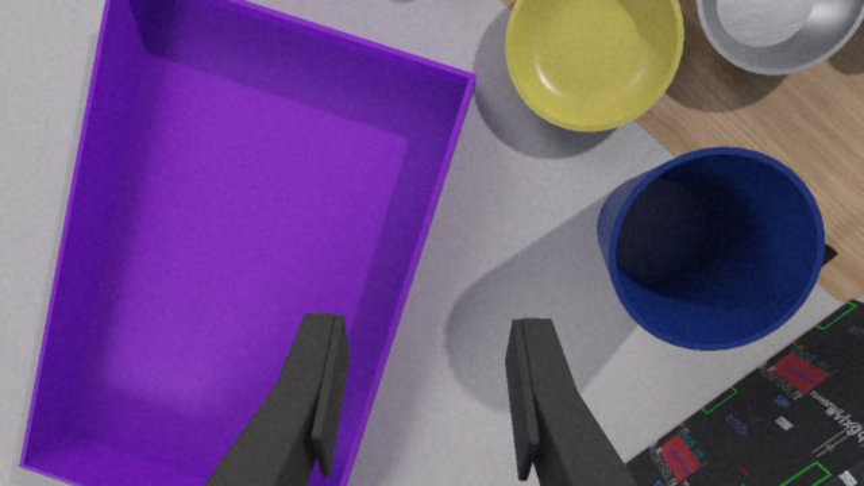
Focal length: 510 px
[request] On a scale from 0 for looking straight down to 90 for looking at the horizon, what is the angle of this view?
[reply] 10 deg.
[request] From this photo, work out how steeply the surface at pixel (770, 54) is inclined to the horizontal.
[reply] 44 deg.
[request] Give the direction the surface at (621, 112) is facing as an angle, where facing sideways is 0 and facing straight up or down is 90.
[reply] 42 deg.
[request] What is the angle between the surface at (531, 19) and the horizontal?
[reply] 40 deg.
